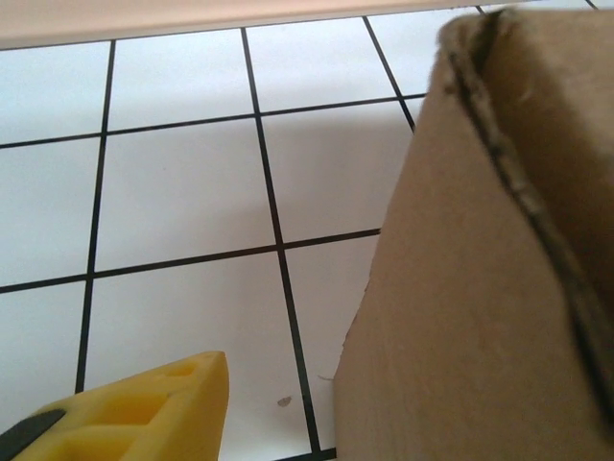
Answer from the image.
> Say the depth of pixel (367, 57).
0.285 meters.
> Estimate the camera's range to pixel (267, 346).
0.180 meters.
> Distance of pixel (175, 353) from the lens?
0.177 meters.
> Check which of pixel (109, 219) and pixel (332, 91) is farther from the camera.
Pixel (332, 91).
